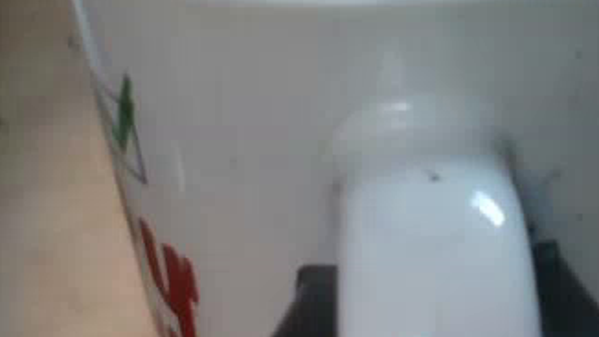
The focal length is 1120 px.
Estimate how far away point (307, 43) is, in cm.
11.7
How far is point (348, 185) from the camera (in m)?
0.11
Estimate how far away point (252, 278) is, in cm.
13.5
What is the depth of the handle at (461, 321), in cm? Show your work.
Actual size ≈ 1.6 cm
Edge pixels: (338, 324), (538, 320)
Apparent size = √((538 - 338)² + (324 - 320)²) = 200 px
Distance from the camera = focal length × actual size / apparent size = 1120 × 1.6 / 200 = 9.0 cm
